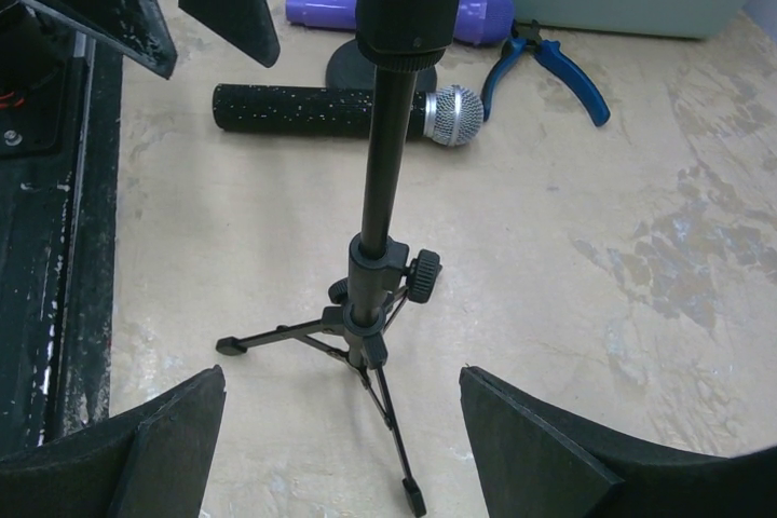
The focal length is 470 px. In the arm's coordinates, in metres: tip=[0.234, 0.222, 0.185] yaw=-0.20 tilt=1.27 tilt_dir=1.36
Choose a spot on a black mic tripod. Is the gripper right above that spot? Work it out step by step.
Black mic tripod: at (406, 27)
Spot straight below the gripper: (337, 461)
Gap right in the picture ~ 0.012 m
Gap up in the picture ~ 0.047 m
Picture right, in the arm's axes = (cos(yaw), sin(yaw)) = (cos(-0.20), sin(-0.20)) = (0.980, -0.199)
Picture up, in the arm's axes = (-sin(yaw), cos(yaw)) = (0.199, 0.980)
Move = gap right * picture right + gap up * picture up = 0.012 * (0.980, -0.199) + 0.047 * (0.199, 0.980) = (0.021, 0.044) m
New position = tip + move = (0.234, 0.222) + (0.021, 0.044) = (0.255, 0.266) m
Distance to move = sqrt(0.021**2 + 0.044**2) = 0.049 m
Lined up (within 0.02 m)? 0.049 >= 0.02, so no
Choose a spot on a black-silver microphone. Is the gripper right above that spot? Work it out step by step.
Black-silver microphone: at (275, 110)
Spot straight below the gripper: (337, 461)
Gap right in the picture ~ -0.053 m
Gap up in the picture ~ 0.276 m
Picture right, in the arm's axes = (cos(yaw), sin(yaw)) = (cos(-0.20), sin(-0.20)) = (0.980, -0.199)
Picture up, in the arm's axes = (-sin(yaw), cos(yaw)) = (0.199, 0.980)
Move = gap right * picture right + gap up * picture up = -0.053 * (0.980, -0.199) + 0.276 * (0.199, 0.980) = (0.003, 0.281) m
New position = tip + move = (0.234, 0.222) + (0.003, 0.281) = (0.237, 0.503) m
Distance to move = sqrt(0.003**2 + 0.281**2) = 0.281 m
Lined up (within 0.02 m)? 0.281 >= 0.02, so no
